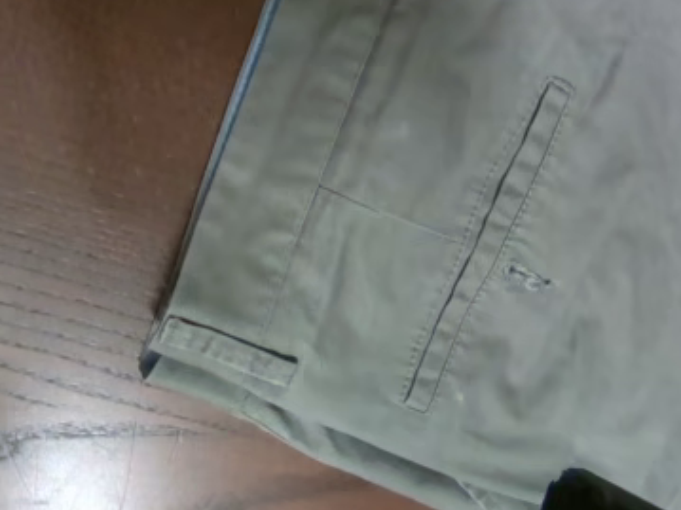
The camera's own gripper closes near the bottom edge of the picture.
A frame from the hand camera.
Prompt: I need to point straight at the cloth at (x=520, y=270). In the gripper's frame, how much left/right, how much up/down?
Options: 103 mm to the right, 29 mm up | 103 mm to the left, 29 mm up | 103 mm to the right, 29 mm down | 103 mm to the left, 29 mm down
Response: 103 mm to the right, 29 mm down

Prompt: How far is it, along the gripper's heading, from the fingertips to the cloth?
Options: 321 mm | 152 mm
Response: 152 mm

